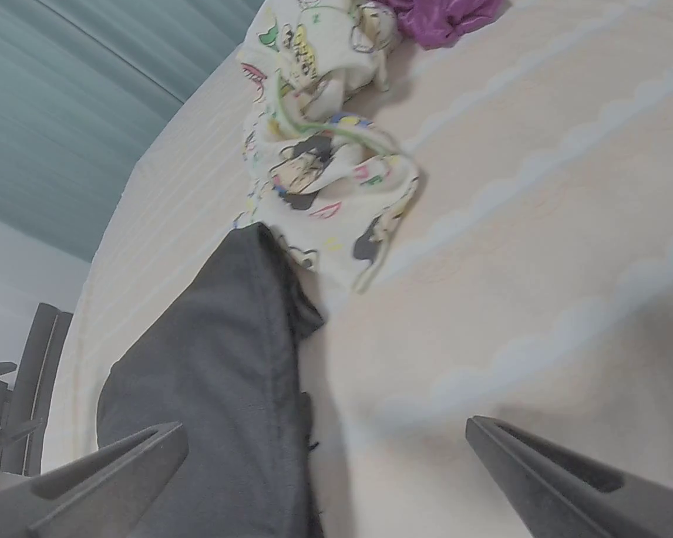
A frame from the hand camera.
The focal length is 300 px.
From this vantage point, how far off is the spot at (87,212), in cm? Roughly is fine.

174 cm.

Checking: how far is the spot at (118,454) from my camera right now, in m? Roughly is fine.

0.06 m.

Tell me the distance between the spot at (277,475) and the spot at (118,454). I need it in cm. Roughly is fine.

8 cm.

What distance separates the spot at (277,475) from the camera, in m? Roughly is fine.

0.12 m.

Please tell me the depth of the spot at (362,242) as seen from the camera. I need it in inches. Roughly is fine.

7 in.

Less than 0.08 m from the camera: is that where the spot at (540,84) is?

No.

